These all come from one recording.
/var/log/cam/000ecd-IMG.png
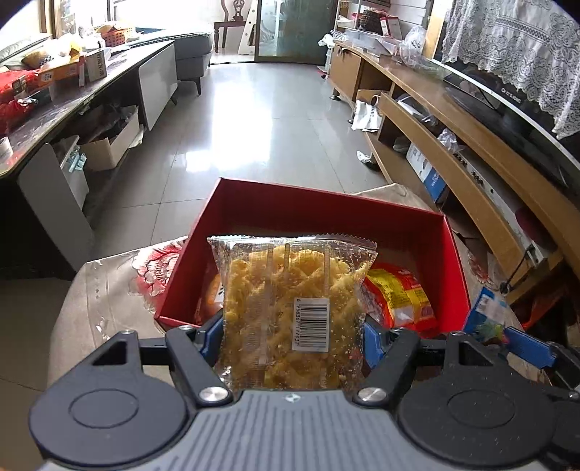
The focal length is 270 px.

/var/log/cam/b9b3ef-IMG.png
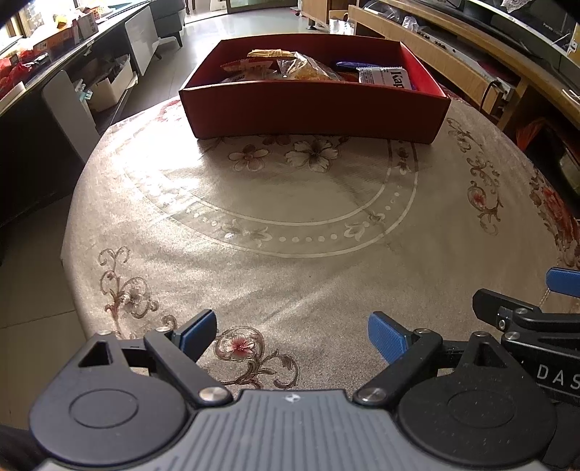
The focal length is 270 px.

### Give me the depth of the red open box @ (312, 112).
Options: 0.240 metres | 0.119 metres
0.240 metres

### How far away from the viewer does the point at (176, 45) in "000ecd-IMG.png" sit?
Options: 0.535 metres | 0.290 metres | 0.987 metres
0.987 metres

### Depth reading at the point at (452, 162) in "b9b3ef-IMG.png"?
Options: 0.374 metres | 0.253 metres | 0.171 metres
0.253 metres

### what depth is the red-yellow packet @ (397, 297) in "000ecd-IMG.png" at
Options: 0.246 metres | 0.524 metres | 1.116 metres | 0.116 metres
0.246 metres

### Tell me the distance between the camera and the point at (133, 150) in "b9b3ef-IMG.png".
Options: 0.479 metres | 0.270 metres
0.270 metres

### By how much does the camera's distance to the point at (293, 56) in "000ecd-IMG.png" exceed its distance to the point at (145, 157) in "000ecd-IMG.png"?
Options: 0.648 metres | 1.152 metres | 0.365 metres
1.152 metres

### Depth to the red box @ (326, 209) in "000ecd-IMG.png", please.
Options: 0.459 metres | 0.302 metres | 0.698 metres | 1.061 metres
0.302 metres

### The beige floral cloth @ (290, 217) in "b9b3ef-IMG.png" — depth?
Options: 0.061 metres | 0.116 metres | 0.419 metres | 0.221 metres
0.221 metres

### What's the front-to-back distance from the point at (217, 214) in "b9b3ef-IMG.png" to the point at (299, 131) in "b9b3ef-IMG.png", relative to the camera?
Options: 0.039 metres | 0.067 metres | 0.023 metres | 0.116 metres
0.039 metres

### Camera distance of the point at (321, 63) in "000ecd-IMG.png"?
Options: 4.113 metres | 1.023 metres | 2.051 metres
2.051 metres

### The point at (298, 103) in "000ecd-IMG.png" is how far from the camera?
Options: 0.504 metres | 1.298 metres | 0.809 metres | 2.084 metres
1.298 metres

